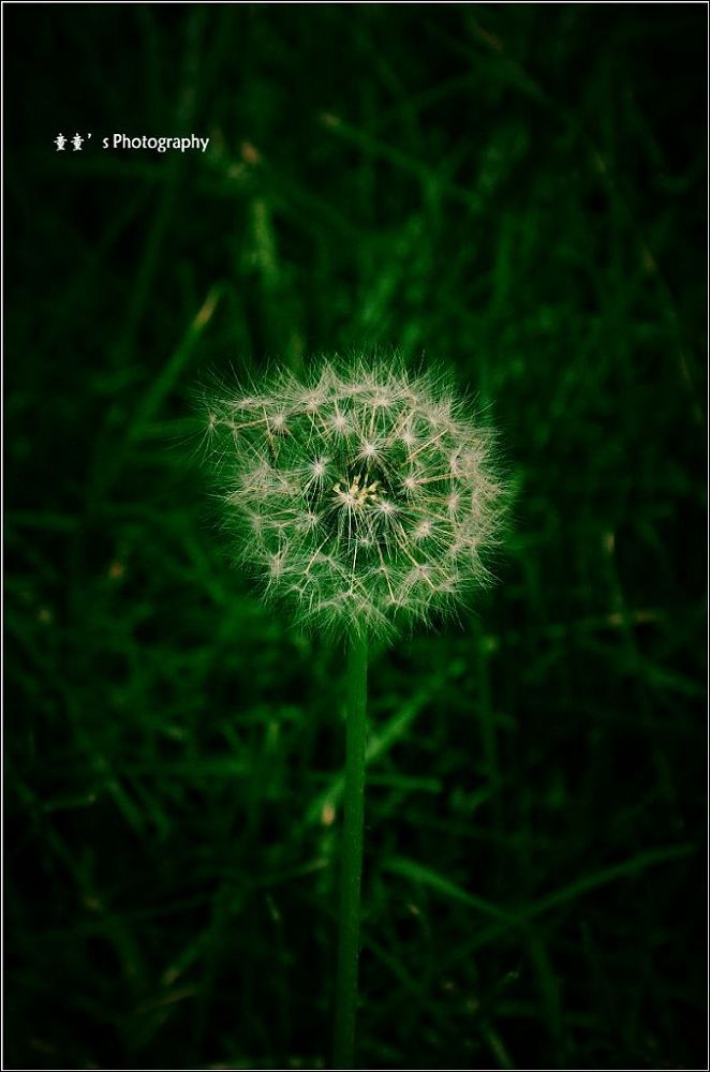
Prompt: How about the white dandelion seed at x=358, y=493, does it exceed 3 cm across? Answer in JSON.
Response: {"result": true}

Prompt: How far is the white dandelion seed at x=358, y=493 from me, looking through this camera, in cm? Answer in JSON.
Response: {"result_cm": 19.9}

